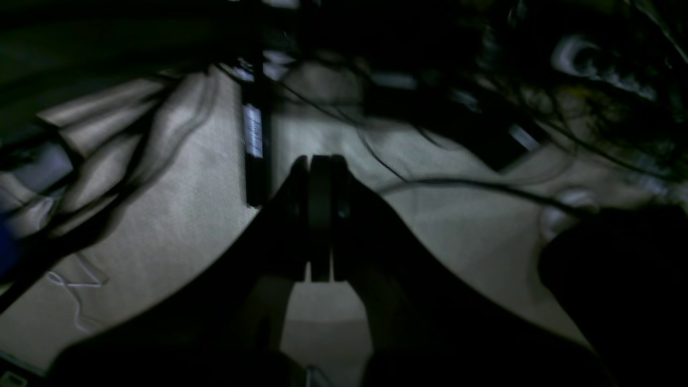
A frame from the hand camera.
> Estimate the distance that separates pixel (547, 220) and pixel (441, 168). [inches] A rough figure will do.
Roughly 12 in
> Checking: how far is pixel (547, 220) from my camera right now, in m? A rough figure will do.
Roughly 0.70 m
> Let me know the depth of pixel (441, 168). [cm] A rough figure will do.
Roughly 65 cm
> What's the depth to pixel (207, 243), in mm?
Roughly 778 mm
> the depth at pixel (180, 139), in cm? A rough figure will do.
Roughly 63 cm
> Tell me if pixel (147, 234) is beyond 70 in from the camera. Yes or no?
No
